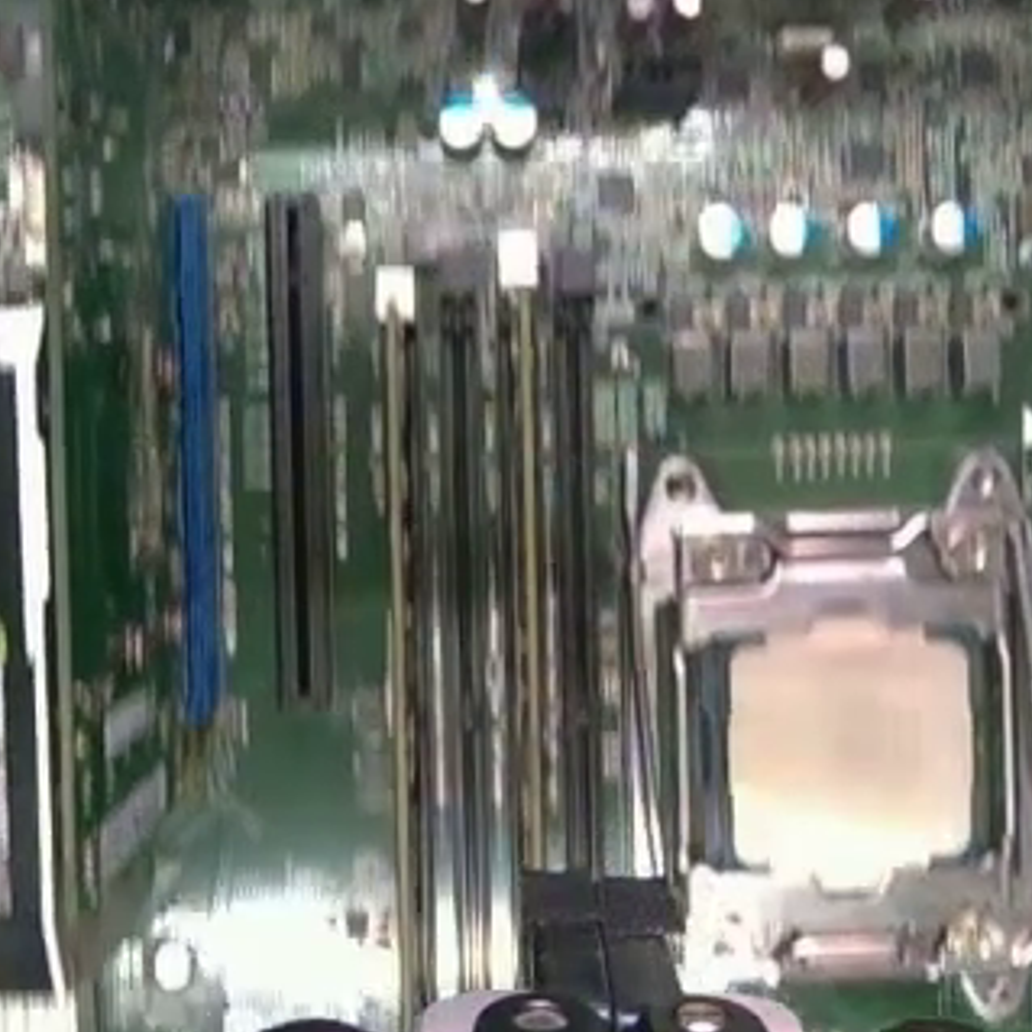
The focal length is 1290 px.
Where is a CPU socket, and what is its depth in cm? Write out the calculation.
Position in the image: (852, 794)
Endpoints: (849, 514), (854, 979)
Size in the image = √((854 − 849)² + (979 − 514)²) = 465 px
Physical size ≈ 8.4 cm
Distance = focal length × physical size / size in the image = 1290 × 8.4 / 465 = 23.3 cm
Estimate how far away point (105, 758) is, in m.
0.172
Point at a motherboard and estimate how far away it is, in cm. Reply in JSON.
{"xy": [198, 477], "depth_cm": 22.3}
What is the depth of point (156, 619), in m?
0.198
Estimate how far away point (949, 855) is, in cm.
22.7
